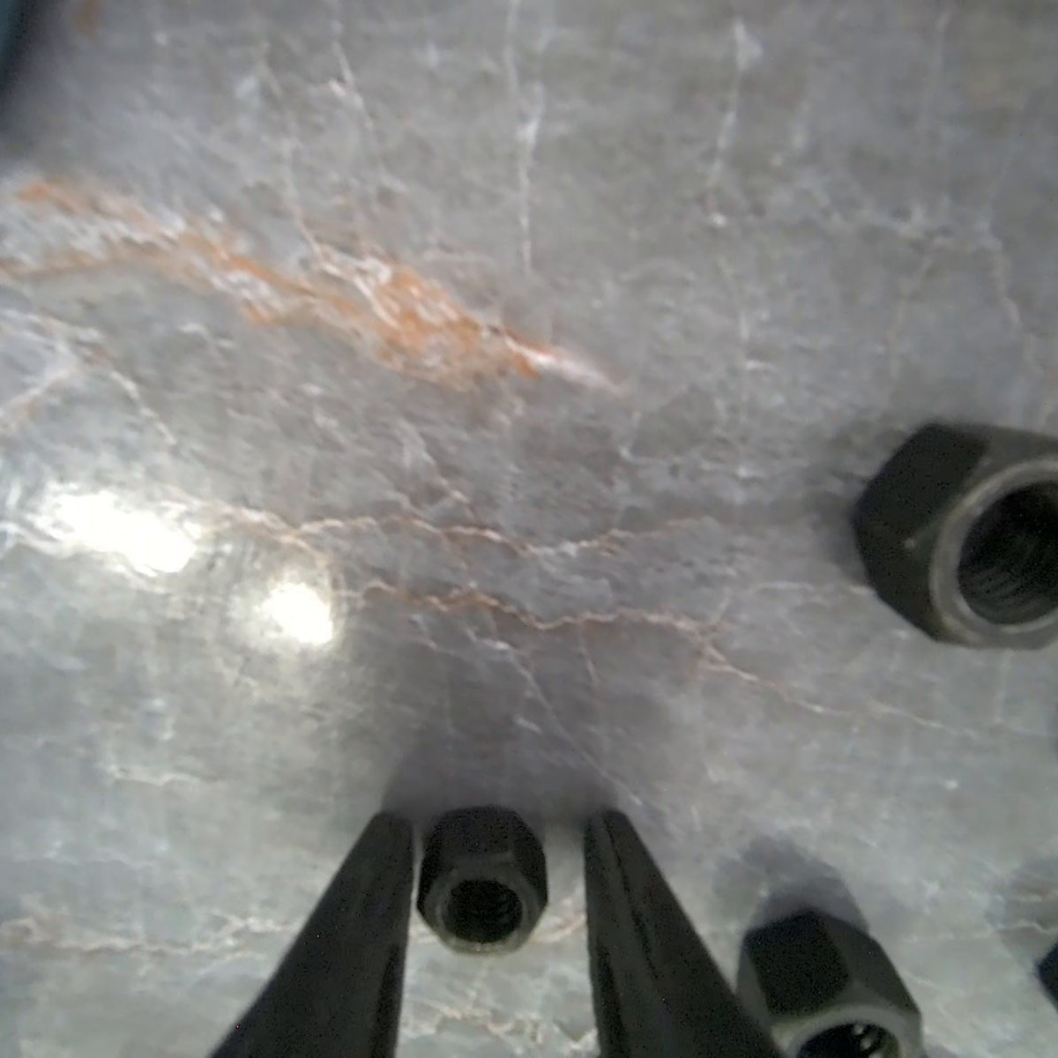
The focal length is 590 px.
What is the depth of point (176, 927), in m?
0.10
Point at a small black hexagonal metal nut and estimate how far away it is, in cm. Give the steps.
Location: (484, 857)
Opposite edges: (419, 879), (546, 879)
Size in pixels = 546 - 419 = 127 px
True size ≈ 1.9 cm
Distance = focal length * true size / size in pixels = 590 * 1.9 / 127 = 8.8 cm
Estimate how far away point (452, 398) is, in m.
0.07
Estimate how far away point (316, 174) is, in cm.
6.7
